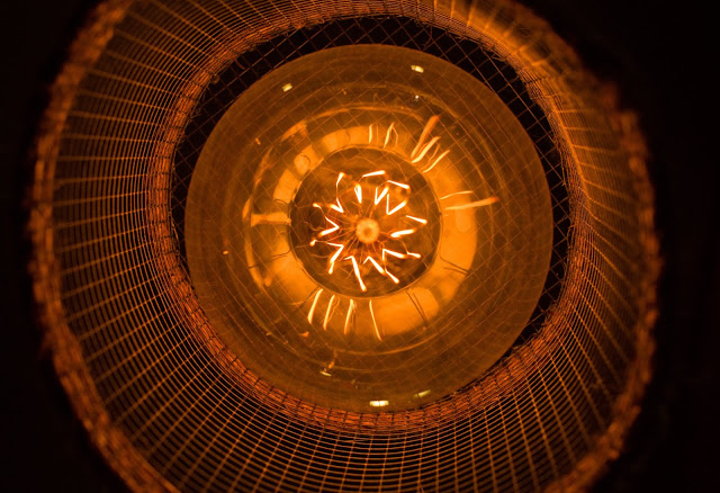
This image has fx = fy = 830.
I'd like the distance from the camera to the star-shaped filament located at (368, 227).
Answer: Close to 22.8cm.
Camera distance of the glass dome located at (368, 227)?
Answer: Close to 22.8cm.
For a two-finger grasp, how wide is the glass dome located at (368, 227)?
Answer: My estimate is 9.9cm.
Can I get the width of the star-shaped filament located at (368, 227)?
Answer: I'd say 3.3cm.
